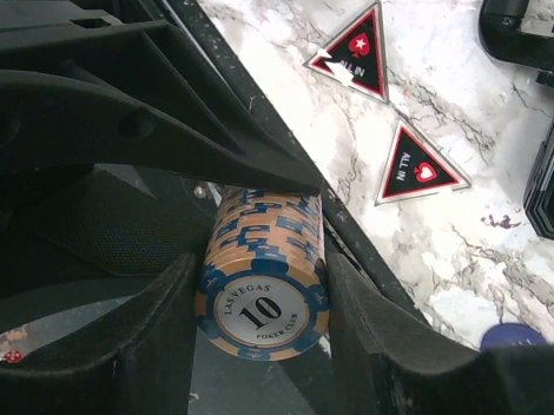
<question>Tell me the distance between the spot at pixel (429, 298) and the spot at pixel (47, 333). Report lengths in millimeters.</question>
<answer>Looks like 418 millimeters.</answer>
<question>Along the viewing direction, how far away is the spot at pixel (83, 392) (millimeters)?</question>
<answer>It's roughly 62 millimeters from the lens.</answer>
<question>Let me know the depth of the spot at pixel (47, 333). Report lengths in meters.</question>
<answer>0.524 meters from the camera.</answer>
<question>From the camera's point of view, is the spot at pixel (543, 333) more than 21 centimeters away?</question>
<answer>yes</answer>
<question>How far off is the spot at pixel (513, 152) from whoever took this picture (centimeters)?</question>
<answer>Roughly 30.7 centimeters.</answer>
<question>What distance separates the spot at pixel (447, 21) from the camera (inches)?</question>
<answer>11.8 inches, roughly.</answer>
